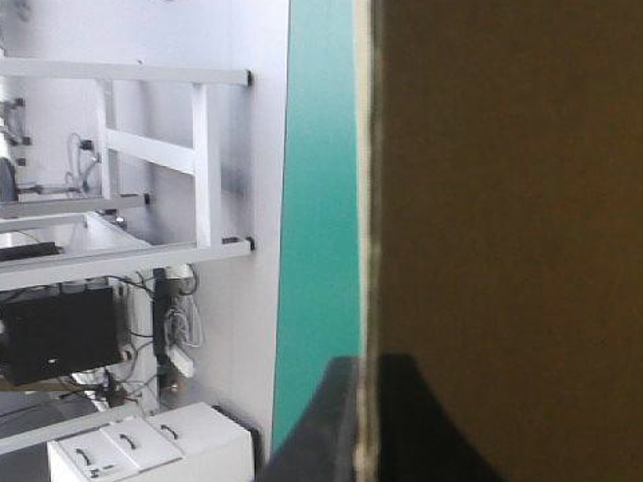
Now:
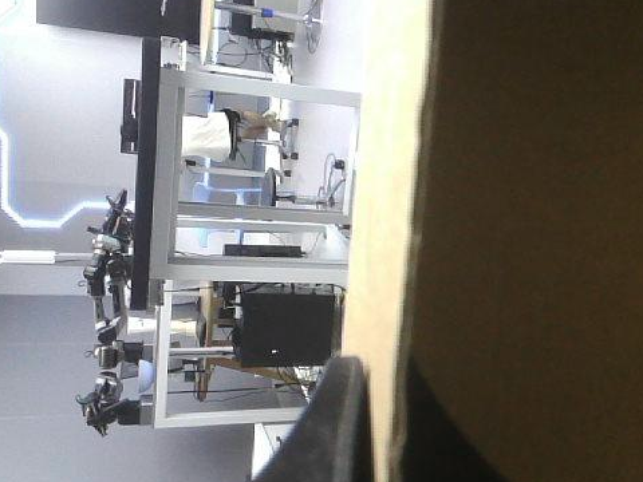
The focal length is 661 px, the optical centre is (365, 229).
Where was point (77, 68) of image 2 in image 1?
out of view
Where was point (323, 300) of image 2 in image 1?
[99, 295]
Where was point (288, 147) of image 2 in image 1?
[17, 132]
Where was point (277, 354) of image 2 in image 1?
[56, 363]
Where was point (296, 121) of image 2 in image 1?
[20, 100]
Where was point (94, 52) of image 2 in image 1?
out of view
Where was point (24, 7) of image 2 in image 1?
out of view
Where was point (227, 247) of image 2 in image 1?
out of view
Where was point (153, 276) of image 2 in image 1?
out of view
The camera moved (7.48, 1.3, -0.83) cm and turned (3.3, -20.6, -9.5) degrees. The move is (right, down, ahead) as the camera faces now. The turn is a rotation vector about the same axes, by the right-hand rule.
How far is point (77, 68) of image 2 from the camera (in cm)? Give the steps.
In image 1: out of view, so can't triangulate
Depth ≈ 432.7 cm
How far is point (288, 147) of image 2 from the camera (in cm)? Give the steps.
In image 1: (17, 132)
Lens distortion: small
Without the rotation = (17, 132) rotated by (-3.3, 20.6, 9.5) degrees = (297, 148)
Shift in x = 297 - 288 = 9 px, too small to triangulate
Depth ≈ 451.4 cm
